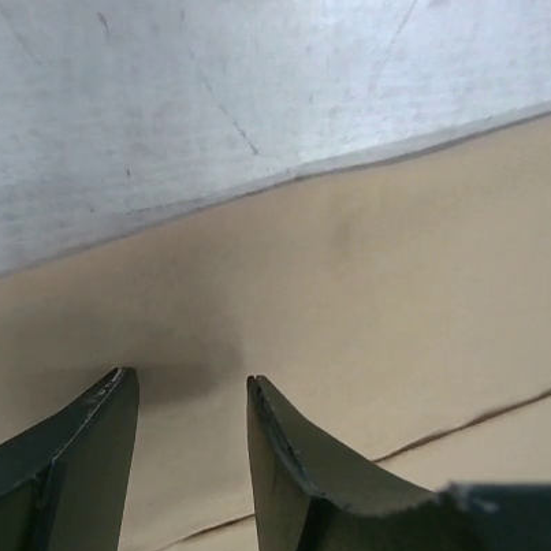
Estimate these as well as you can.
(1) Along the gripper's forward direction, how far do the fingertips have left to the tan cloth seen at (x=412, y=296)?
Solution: 0.043m
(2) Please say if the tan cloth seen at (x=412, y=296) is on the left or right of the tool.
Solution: right
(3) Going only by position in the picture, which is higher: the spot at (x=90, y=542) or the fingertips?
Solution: the fingertips
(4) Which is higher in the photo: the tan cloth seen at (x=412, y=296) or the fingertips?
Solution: the tan cloth seen at (x=412, y=296)
